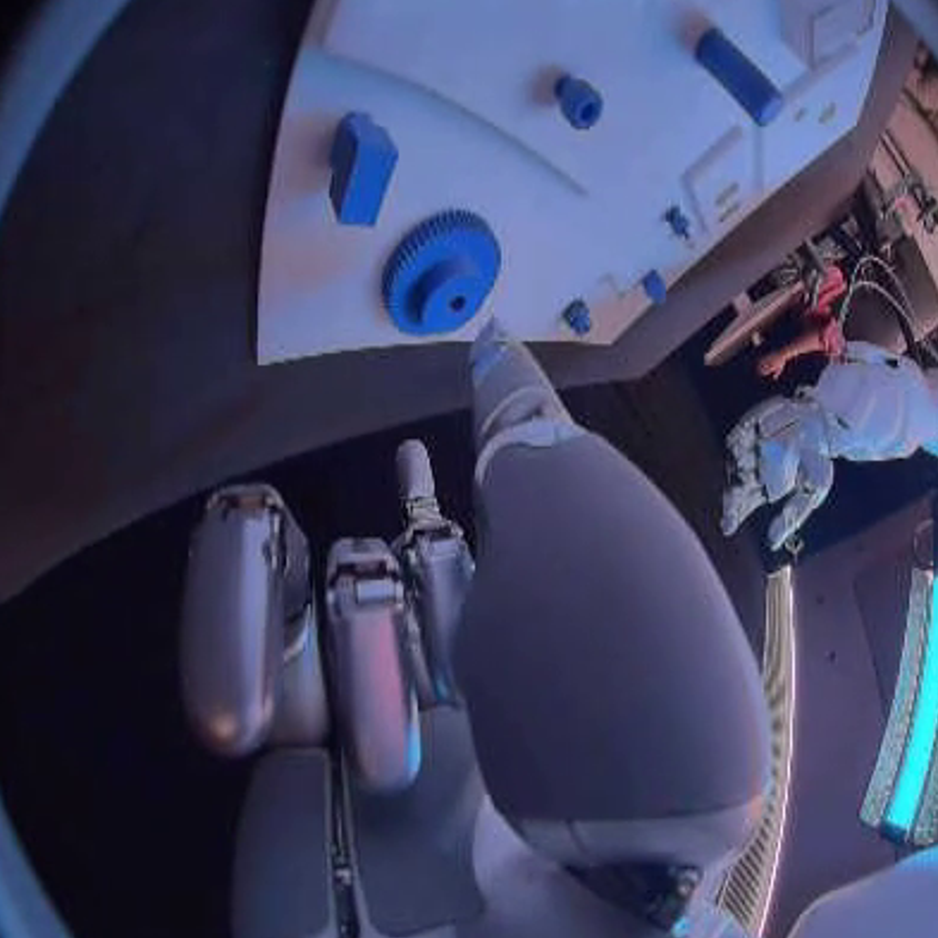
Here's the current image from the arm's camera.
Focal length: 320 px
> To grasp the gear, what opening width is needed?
about 5.7 cm
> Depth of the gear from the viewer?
about 13.0 cm
